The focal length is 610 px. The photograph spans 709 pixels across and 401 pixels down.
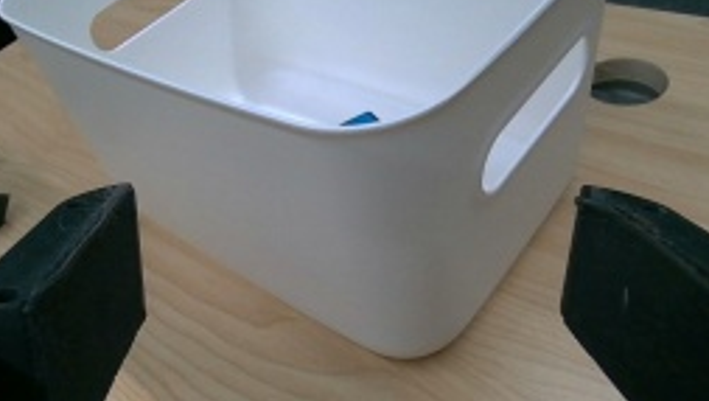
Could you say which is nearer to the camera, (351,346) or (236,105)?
(236,105)

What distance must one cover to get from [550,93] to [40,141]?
0.377 m

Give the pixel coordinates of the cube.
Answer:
(357, 119)

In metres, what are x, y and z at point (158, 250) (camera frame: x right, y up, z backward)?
(-0.119, -0.031, -0.359)

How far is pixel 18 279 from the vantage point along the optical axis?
0.224 ft

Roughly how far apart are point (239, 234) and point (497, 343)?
0.419 ft

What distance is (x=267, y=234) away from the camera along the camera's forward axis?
249 mm

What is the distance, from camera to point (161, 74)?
0.390m

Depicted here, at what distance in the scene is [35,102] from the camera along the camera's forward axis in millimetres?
505

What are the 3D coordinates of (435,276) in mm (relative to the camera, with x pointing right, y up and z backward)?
(30, -28, -229)

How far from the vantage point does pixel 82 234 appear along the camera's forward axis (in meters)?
0.079

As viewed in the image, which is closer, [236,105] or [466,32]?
[236,105]

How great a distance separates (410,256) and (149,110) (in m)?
0.115

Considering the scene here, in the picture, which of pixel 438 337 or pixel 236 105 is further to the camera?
pixel 438 337

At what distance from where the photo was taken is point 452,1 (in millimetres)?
339

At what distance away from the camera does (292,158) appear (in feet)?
0.626

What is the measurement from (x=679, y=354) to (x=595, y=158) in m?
0.295

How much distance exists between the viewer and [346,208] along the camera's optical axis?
198 millimetres
